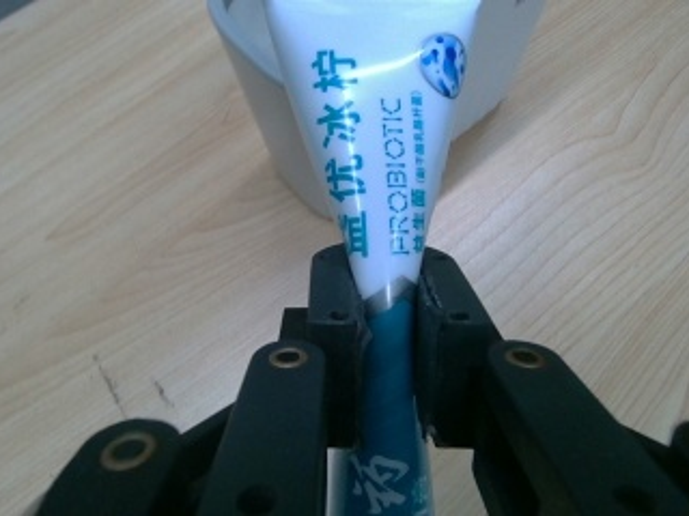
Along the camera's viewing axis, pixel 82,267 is 25.7 cm out.
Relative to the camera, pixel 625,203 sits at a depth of 26.0 cm.
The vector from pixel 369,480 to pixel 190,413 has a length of 16.7 cm.
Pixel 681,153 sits 27.0 cm from the camera.
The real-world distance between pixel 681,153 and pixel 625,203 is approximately 4.9 cm.
